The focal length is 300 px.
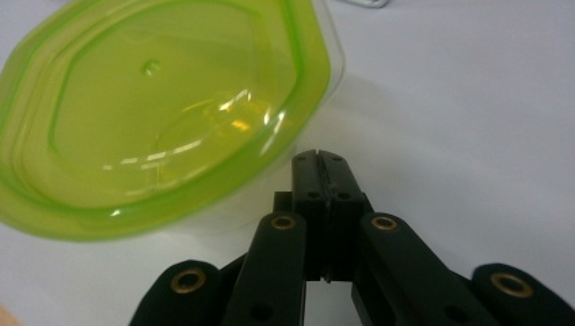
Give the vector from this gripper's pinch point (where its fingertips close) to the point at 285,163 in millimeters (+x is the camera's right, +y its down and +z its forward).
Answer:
(-9, -6, 15)

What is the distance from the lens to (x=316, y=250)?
0.078 metres

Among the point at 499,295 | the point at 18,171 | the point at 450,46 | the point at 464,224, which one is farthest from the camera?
the point at 450,46

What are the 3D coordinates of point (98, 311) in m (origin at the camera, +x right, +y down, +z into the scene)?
(-0.075, 0.059, 0.116)

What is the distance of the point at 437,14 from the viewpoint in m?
0.174

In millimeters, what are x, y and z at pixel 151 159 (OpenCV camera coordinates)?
(-60, -1, 131)

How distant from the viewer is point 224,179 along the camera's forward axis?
0.115 meters

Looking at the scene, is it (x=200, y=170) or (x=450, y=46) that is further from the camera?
(x=450, y=46)

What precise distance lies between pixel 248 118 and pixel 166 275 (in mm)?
85

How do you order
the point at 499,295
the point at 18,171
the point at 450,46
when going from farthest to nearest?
the point at 450,46, the point at 18,171, the point at 499,295

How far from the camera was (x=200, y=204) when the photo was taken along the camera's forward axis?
0.368 feet

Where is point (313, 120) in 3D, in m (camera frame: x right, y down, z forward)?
(0.013, -0.020, 0.140)

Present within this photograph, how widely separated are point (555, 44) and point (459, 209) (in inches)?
4.50

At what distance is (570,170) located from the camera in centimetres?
12.4

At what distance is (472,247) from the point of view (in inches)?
4.49

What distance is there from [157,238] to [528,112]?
174mm

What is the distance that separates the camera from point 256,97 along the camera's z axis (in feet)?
0.454

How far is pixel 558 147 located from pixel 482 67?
2.07 inches

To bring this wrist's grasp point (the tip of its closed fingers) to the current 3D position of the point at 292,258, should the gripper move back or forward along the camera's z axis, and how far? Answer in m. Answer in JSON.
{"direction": "back", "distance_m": 0.052}

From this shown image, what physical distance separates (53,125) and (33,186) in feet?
0.131

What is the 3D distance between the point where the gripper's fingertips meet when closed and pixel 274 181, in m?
0.017

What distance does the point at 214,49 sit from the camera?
0.518ft

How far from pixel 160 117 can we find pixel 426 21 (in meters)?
0.159

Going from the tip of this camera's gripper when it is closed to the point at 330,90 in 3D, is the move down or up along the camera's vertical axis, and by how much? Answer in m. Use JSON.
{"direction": "up", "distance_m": 0.043}

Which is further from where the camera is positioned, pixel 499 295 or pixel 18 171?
pixel 18 171

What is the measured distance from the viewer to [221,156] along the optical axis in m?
0.122

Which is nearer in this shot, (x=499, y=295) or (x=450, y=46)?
(x=499, y=295)
